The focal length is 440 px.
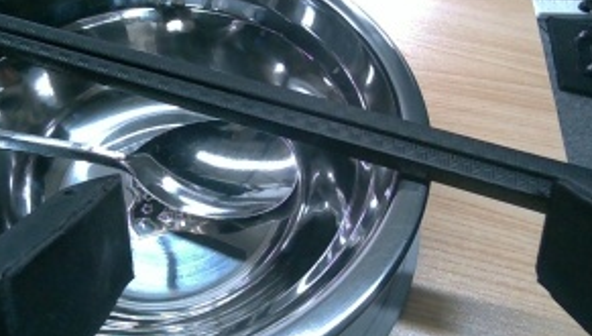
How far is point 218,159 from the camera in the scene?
0.439ft

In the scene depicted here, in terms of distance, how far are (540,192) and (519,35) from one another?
164mm

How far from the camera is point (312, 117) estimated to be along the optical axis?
0.09 m

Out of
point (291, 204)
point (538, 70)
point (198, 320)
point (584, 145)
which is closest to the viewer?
point (198, 320)

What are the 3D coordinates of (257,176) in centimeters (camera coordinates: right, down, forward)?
(-1.2, 0.2, 13.5)

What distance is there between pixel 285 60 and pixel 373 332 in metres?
0.09

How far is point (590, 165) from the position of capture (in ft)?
3.38

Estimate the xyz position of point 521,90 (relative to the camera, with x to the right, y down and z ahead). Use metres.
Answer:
(0.101, -0.035, 0.197)

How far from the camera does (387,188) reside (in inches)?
3.74

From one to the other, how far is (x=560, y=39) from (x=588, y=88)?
19.2 centimetres

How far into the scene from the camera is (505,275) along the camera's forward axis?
14.4cm

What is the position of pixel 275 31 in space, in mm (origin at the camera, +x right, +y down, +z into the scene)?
(-7, -45, 147)

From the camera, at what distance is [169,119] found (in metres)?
0.15

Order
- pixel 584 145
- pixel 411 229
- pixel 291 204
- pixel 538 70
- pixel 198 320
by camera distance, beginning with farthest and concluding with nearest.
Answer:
pixel 584 145 > pixel 538 70 > pixel 291 204 > pixel 198 320 > pixel 411 229

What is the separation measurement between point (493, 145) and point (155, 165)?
9.2 centimetres

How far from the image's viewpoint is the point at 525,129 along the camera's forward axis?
0.18m

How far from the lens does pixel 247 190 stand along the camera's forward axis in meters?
0.13

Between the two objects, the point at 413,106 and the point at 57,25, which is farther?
the point at 57,25

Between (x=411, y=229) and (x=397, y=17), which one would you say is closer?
(x=411, y=229)

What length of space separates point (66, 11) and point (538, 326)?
6.95 inches

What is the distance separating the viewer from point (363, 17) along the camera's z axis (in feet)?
0.43

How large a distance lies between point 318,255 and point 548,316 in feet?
0.27

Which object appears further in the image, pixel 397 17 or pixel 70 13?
pixel 397 17
